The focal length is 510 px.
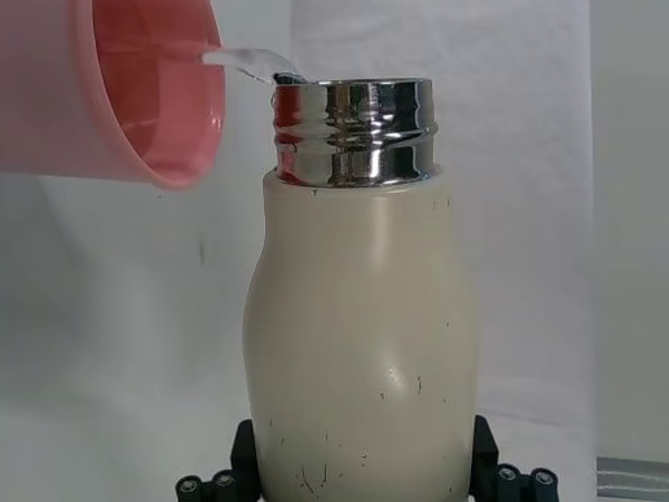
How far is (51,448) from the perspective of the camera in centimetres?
20.1

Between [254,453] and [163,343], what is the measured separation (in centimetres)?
15.3

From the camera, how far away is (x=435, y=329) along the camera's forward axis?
0.123m

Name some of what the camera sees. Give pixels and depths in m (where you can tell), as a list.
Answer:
- cup lid (69,67): 0.107 m
- water (242,64)
- thermos (359,365): 0.119 m

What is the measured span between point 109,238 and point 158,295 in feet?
0.170

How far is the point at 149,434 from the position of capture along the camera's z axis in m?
0.269

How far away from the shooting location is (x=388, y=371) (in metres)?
0.120

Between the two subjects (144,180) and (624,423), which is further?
(624,423)

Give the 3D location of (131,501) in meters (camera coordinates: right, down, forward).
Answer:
(-0.103, 0.127, 0.253)

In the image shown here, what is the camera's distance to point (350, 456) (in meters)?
0.126

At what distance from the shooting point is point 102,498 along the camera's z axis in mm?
232

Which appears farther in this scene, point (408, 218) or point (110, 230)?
point (110, 230)

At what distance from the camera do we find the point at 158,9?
0.152 meters

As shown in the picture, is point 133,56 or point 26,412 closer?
point 133,56

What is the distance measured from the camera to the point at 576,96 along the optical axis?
51.8 cm

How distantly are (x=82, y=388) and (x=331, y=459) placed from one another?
0.468 ft

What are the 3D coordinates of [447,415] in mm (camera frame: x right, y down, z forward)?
(29, 43, 131)

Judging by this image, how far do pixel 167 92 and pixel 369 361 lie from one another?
0.349 ft
